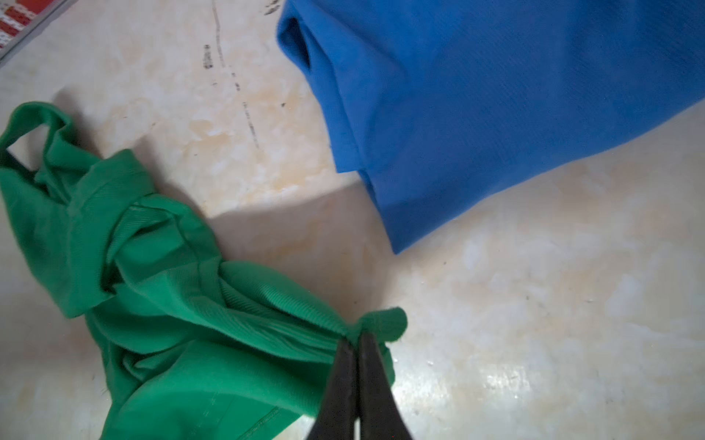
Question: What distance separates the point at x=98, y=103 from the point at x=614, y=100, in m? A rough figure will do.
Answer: around 0.44 meters

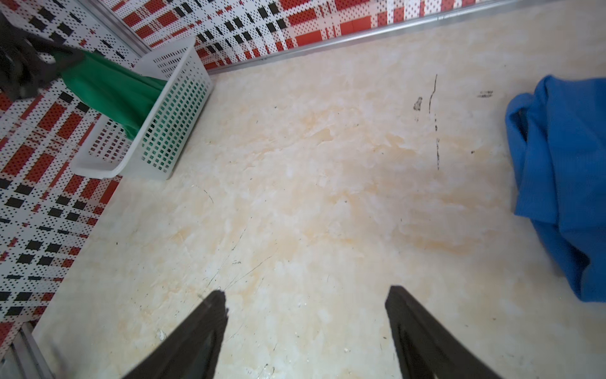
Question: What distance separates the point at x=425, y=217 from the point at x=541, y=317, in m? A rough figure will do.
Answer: around 0.11 meters

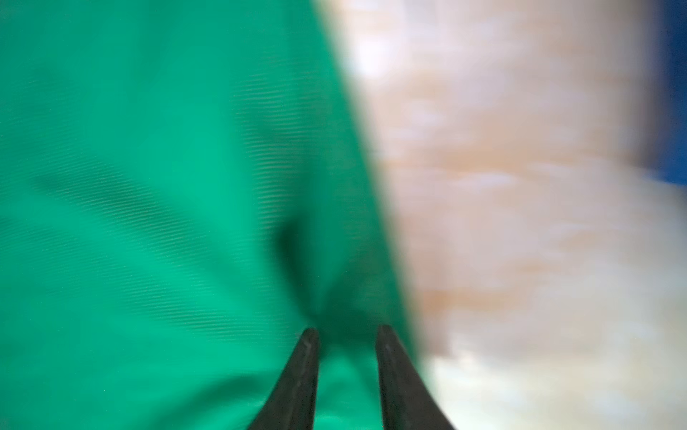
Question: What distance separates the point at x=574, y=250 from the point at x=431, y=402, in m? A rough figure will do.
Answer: around 0.07 meters

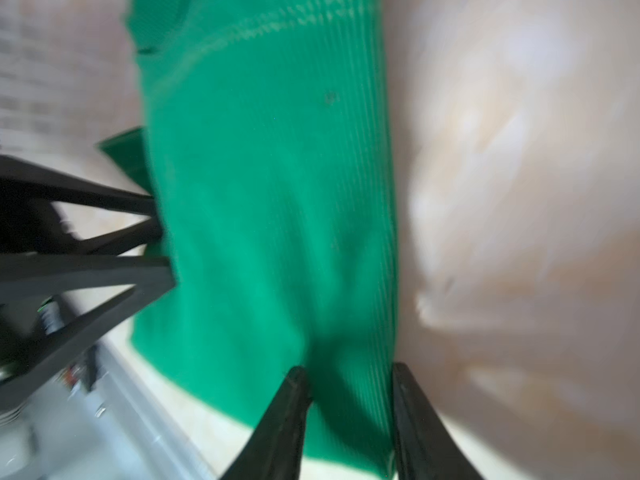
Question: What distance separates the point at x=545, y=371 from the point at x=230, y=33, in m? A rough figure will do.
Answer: around 0.14 meters

